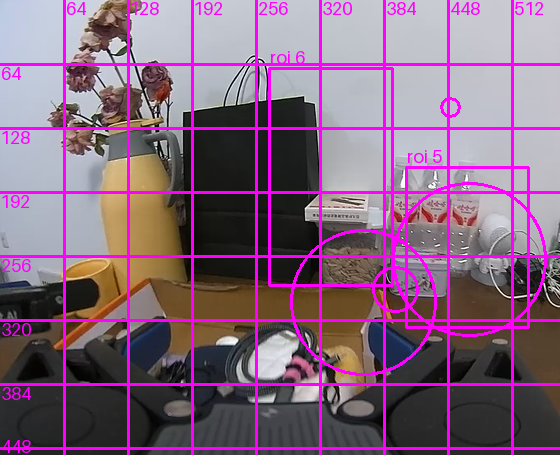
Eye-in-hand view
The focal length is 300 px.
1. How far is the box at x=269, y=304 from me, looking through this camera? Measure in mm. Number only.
392
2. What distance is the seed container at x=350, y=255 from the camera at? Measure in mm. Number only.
500
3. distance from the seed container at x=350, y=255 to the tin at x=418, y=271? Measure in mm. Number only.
121
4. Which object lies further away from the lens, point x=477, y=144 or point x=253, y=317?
point x=477, y=144
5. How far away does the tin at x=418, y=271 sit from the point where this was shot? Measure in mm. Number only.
465
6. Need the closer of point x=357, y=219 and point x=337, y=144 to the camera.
point x=357, y=219
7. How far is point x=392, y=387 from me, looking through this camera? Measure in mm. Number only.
62
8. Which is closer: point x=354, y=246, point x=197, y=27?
point x=354, y=246
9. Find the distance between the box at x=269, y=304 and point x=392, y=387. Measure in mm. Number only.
339
